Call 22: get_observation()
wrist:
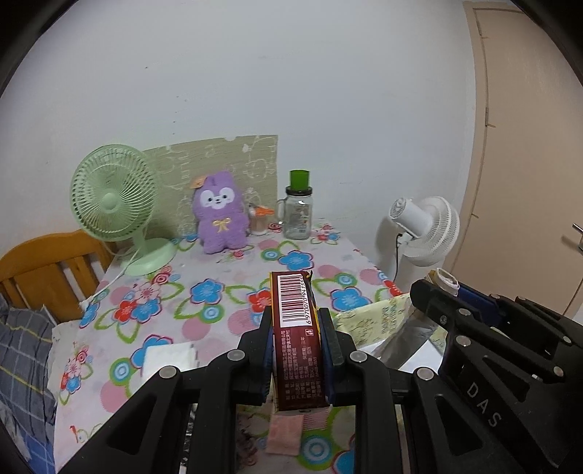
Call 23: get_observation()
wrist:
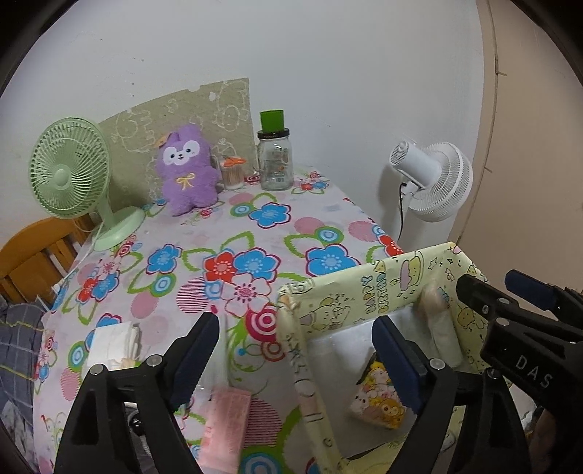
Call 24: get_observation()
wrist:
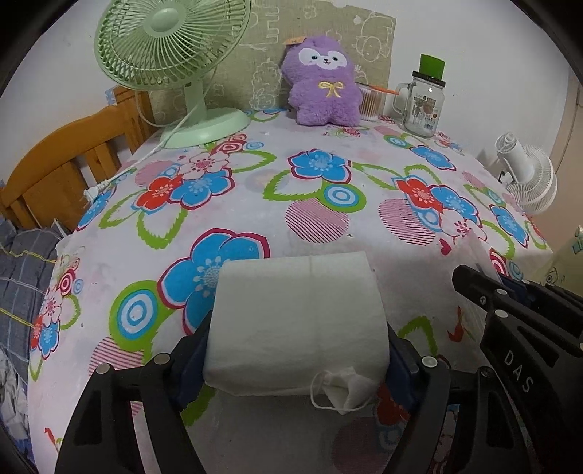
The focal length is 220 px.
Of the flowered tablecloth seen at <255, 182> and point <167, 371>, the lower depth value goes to point <167, 371>.
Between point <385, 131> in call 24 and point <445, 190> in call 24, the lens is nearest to point <445, 190> in call 24.
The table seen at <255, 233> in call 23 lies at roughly 391mm from the camera.
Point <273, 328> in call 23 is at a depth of 252mm.
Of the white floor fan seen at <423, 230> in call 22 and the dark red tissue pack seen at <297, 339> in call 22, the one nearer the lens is the dark red tissue pack.
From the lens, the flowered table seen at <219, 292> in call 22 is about 438mm away.
